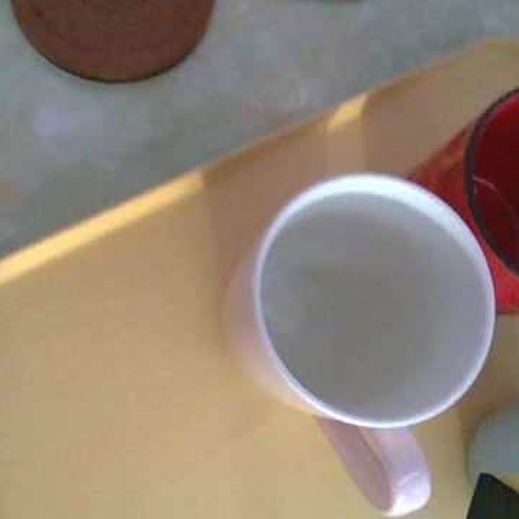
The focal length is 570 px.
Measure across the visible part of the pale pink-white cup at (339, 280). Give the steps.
Real size ≈ 8.1 cm
Edge pixels: (277, 214), (455, 402)
Size in the image = sqrt((455 - 277)^2 + (402 - 214)^2) = 259 px
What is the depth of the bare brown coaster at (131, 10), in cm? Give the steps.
Real size ≈ 10.2 cm
Edge pixels: (13, 10), (212, 10)
Size in the image = 212 - 13 = 199 px
Distance from the camera = focal length * real size / size in the image = 570 * 10.2 / 199 = 29.2 cm
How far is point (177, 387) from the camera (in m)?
0.268
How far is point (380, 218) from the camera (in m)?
0.203
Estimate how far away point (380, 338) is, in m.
0.233
